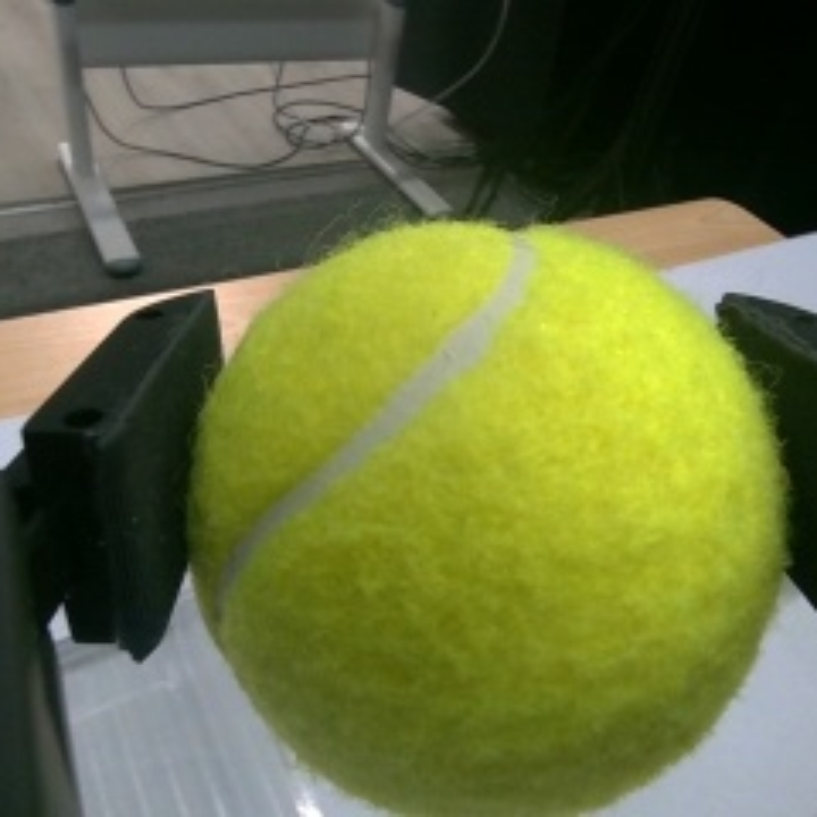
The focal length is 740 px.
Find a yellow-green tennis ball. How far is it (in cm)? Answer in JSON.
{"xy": [485, 498], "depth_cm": 6.9}
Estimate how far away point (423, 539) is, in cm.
6.9
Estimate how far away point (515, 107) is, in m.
1.901
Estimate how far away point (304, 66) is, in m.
2.493
